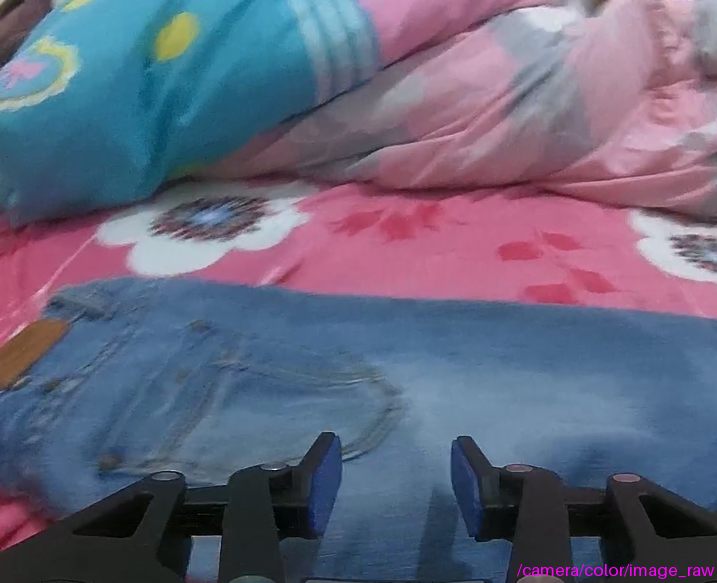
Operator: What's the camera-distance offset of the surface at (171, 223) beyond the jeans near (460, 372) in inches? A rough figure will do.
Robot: 9 inches
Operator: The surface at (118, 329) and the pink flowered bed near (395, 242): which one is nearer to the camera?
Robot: the surface at (118, 329)
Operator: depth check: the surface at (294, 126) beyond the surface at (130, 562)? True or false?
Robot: true
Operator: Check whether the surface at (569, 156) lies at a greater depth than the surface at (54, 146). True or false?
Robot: true
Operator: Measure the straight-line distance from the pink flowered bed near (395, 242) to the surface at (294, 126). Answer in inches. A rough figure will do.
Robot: 8 inches
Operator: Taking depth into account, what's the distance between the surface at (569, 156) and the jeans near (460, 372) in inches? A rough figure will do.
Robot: 17 inches
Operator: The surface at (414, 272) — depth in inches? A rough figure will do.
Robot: 16 inches
